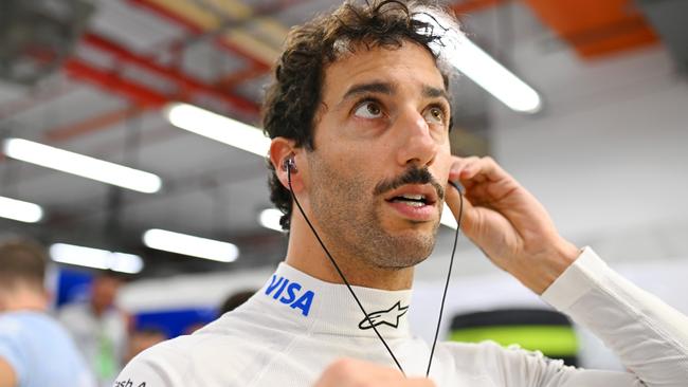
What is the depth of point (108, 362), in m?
4.93
